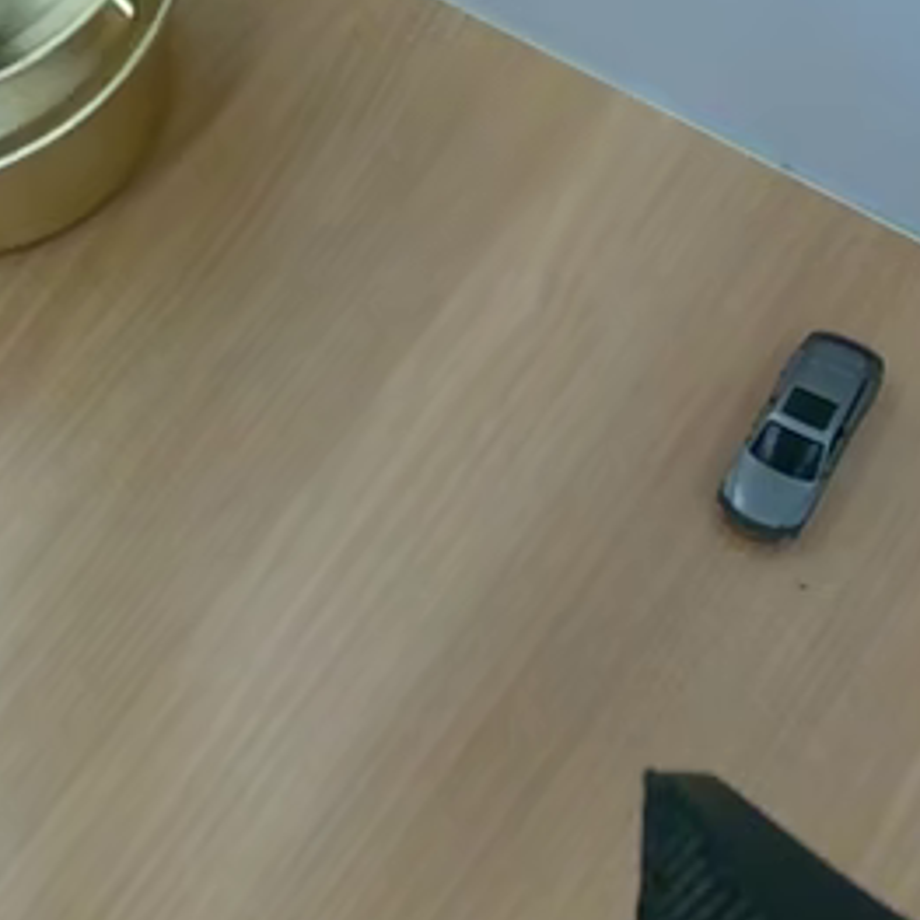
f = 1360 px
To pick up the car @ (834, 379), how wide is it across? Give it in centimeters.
Roughly 2.4 centimeters.
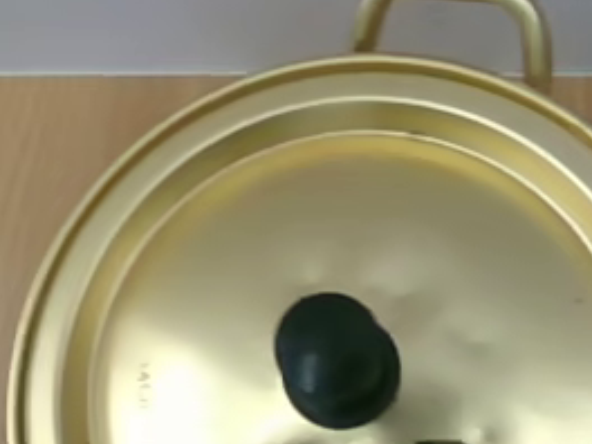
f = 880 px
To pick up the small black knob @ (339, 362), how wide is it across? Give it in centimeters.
Roughly 2.5 centimeters.
